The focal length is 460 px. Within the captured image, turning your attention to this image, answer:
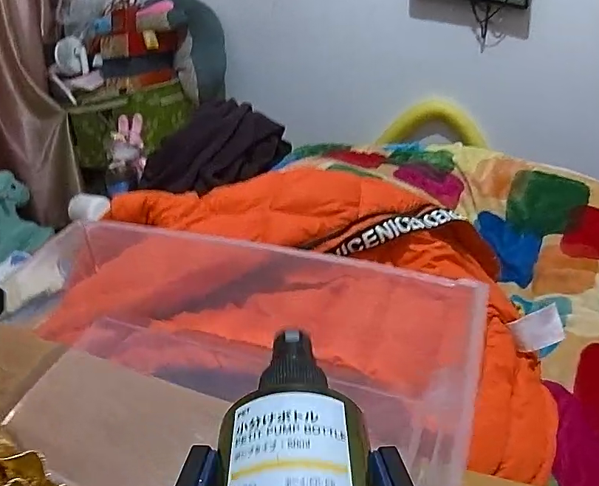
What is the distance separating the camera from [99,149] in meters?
1.72

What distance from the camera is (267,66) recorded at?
1.77m

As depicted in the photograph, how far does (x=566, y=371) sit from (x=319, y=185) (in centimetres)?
35.7

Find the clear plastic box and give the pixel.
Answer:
[269, 316]

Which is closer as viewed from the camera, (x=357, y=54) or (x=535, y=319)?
(x=535, y=319)

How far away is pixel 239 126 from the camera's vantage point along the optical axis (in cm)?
107.1

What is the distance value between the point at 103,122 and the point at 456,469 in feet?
5.96

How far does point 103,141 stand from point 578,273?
1.68m

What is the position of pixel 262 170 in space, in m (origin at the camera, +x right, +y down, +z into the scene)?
(-0.087, -0.177, 1.096)

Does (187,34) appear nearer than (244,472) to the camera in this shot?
No

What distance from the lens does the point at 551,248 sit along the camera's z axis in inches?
26.12

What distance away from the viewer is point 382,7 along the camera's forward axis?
4.891ft

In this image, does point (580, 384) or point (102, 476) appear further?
point (580, 384)

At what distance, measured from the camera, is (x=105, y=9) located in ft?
5.98

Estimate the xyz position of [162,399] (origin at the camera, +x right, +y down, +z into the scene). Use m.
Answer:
(-0.079, 0.087, 0.242)

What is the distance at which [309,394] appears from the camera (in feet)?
0.35

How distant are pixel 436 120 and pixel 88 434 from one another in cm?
160.7

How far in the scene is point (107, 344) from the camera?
284 mm
